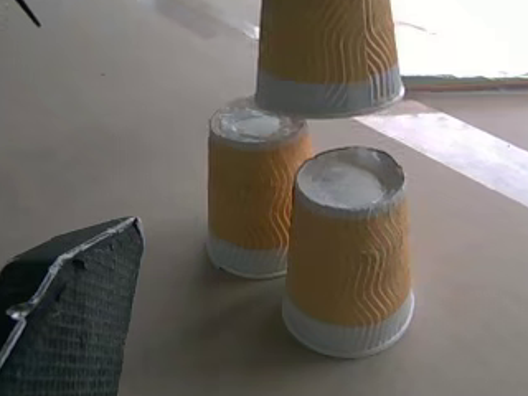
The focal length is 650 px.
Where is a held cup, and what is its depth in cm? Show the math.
Location: (325, 17)
Endpoints: (261, 12), (391, 12)
Size in the image = 391 − 261 = 130 px
Real size ≈ 6.2 cm
Depth = focal length × real size ÷ size in the image = 650 × 6.2 ÷ 130 = 31.0 cm
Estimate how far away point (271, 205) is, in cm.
34.9
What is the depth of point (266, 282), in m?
0.365
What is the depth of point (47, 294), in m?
0.072
